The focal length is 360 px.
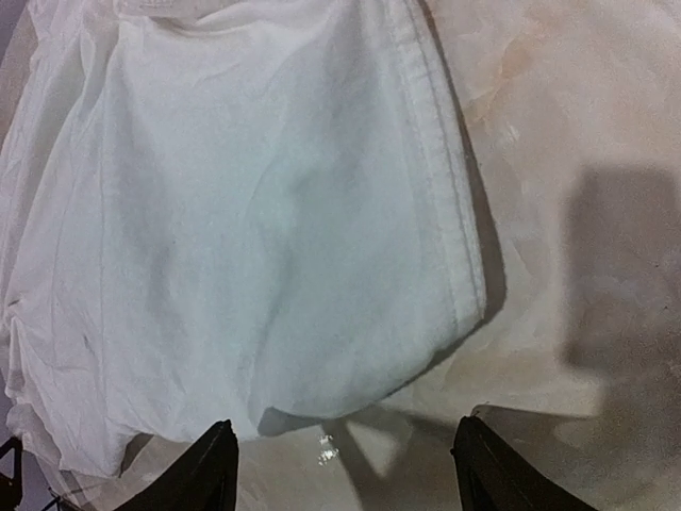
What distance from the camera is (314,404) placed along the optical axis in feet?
0.349

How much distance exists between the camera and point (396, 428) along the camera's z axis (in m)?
0.109

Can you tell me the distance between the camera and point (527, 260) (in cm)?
8.7

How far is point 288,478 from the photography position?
13.4 centimetres

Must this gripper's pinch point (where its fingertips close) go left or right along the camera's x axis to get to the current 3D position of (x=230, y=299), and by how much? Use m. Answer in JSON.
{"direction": "left", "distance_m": 0.041}

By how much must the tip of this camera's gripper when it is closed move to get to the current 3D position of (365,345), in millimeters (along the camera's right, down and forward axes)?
(5, -27, 7)

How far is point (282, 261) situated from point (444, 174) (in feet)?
0.188

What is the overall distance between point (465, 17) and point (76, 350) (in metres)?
0.299

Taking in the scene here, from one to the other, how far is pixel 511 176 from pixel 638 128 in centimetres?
4.0

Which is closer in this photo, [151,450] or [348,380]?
[348,380]

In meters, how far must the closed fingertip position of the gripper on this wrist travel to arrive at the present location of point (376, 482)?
0.040

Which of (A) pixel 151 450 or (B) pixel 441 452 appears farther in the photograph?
(A) pixel 151 450

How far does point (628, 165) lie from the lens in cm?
7.2

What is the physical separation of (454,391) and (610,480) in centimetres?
6.4

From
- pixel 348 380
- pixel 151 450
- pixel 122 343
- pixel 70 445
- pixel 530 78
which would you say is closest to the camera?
pixel 530 78

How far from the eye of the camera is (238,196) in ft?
0.400

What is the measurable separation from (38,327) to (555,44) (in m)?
0.418

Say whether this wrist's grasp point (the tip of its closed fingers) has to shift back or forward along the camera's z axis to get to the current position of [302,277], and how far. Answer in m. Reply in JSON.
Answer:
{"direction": "forward", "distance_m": 0.019}

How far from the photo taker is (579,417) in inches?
3.26

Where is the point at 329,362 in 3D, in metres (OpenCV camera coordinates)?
(-0.004, 0.032, 0.105)

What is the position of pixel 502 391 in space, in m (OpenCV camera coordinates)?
(0.046, 0.040, 0.093)

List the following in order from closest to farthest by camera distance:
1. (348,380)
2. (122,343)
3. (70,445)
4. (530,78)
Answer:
(530,78) < (348,380) < (122,343) < (70,445)

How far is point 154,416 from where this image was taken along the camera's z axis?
0.430 ft

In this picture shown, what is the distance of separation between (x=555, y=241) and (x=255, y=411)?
10.8 cm

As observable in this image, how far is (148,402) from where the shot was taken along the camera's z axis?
133 mm

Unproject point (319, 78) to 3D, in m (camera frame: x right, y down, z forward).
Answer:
(-0.007, -0.054, 0.102)

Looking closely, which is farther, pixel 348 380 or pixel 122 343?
pixel 122 343
